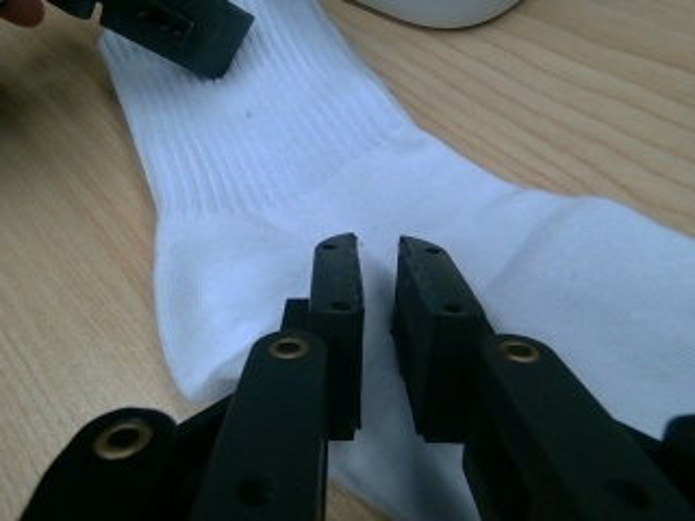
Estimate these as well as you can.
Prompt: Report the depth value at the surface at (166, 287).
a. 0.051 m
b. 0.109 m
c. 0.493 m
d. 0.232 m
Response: b.

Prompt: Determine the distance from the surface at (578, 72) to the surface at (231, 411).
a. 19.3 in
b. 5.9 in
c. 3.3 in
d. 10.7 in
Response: b.

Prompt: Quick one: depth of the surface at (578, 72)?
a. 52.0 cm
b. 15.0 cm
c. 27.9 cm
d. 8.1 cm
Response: b.

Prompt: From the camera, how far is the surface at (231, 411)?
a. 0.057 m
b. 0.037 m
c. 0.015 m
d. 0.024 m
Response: a.

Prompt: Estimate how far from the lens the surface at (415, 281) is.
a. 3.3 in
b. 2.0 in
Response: a.

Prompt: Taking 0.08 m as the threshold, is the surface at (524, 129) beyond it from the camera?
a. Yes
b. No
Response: a.

